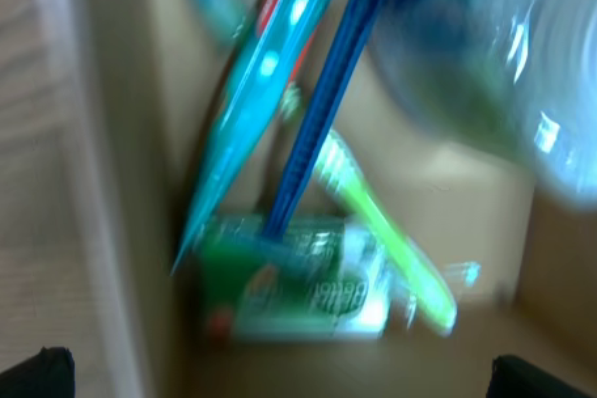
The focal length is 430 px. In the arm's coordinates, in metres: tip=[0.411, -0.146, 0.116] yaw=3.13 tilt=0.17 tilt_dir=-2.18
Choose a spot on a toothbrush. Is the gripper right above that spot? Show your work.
Toothbrush: pixel (278, 41)
Going straight down, the gripper lands at: (260, 223)
Error right in the image ≈ 0.007 m
Error up in the image ≈ 0.076 m
Image right, in the arm's axes = (cos(yaw), sin(yaw)) = (cos(3.13), sin(3.13)) = (-1.000, 0.012)
Image up, in the arm's axes = (-sin(yaw), cos(yaw)) = (-0.012, -1.000)
Move = error right × image right + error up × image up = 0.007 × (-1.000, 0.012) + 0.076 × (-0.012, -1.000) = (-0.008, -0.076) m
Target = tip + move = (0.411, -0.146) + (-0.008, -0.076) = (0.403, -0.222) m
Distance to move = √((-0.008)² + (-0.076)²) = 0.076 m
Lined up (within 0.02 m)? 0.076 ≥ 0.02, so no
